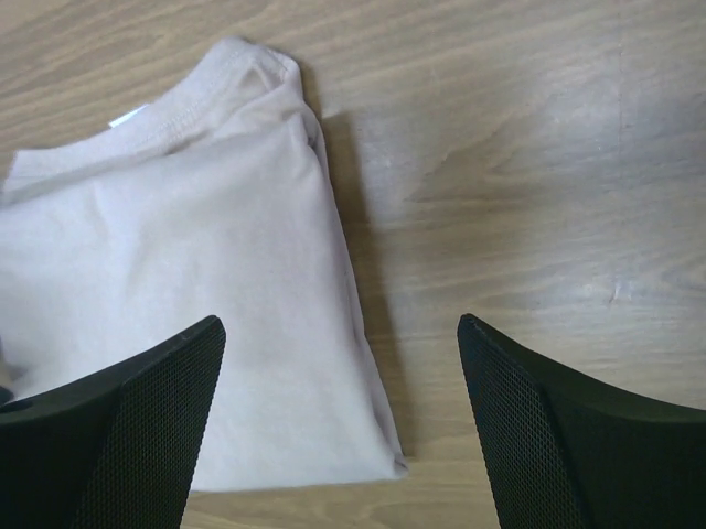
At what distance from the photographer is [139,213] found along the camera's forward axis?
8.67 inches

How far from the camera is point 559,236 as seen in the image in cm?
19.8

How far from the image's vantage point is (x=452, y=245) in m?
0.214

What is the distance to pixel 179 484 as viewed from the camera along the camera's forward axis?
4.44 inches

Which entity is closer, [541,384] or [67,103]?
[541,384]

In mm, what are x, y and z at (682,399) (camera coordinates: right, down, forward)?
(156, 63, 204)

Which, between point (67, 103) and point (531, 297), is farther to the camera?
point (67, 103)

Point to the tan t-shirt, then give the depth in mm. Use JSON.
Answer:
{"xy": [188, 276], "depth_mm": 226}

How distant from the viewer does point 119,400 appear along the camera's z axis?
0.085m

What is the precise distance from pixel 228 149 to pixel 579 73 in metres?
0.154

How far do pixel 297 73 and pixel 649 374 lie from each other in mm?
223

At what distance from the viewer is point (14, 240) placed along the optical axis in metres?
0.247

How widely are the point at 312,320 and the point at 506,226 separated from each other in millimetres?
102

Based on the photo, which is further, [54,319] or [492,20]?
[54,319]

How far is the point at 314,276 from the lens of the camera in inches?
7.92

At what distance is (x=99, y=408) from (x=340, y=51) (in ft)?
0.594

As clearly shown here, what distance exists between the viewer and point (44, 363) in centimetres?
27.9

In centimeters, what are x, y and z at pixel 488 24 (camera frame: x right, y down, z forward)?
(5.6, -10.2, 18.1)
